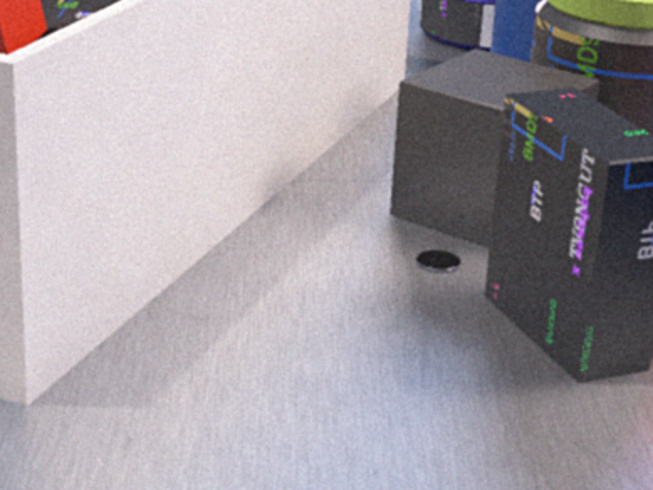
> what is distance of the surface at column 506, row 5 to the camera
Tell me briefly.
Somewhere near 31.0 inches.
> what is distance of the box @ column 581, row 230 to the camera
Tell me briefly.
Somewhere near 20.3 inches.
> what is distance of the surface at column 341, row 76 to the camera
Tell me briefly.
Somewhere near 28.5 inches.
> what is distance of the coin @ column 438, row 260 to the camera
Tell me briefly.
Somewhere near 24.1 inches.
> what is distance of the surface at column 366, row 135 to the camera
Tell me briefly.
Somewhere near 29.4 inches.
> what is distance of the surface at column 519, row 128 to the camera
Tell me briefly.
Somewhere near 21.5 inches.
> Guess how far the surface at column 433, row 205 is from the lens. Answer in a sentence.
I'd estimate 25.3 inches.
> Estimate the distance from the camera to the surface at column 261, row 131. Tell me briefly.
Roughly 25.3 inches.
